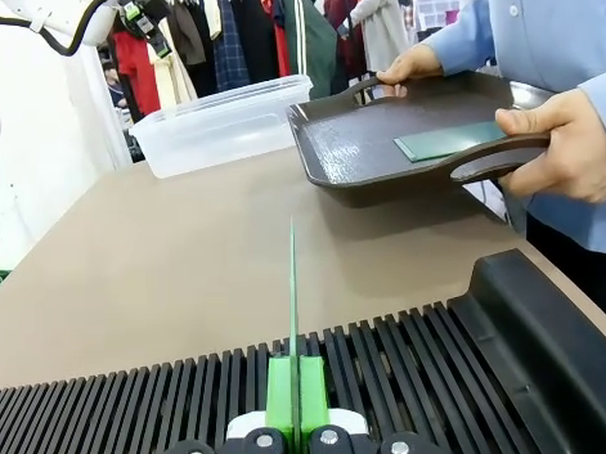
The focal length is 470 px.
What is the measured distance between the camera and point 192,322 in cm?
34.6

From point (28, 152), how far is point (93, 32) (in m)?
1.23

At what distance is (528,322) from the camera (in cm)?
21.5

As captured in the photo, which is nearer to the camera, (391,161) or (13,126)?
(391,161)

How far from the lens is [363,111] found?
2.074 ft

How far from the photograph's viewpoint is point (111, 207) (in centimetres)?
71.7

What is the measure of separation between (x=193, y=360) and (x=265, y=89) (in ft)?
2.39

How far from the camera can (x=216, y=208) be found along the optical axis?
584mm

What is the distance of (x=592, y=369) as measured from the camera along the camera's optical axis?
17.3 centimetres

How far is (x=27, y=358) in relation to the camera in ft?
1.11

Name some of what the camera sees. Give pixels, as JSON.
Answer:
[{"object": "PCB", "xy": [295, 279]}]

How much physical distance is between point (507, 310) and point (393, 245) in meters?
0.17

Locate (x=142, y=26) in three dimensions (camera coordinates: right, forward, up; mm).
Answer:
(-296, 781, 379)

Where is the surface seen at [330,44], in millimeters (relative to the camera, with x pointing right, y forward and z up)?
(117, 1877, 777)

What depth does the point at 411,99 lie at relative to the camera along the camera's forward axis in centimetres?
63.5

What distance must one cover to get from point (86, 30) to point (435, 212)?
0.81 m

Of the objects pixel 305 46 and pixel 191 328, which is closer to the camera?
pixel 191 328

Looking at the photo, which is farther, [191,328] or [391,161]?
[391,161]
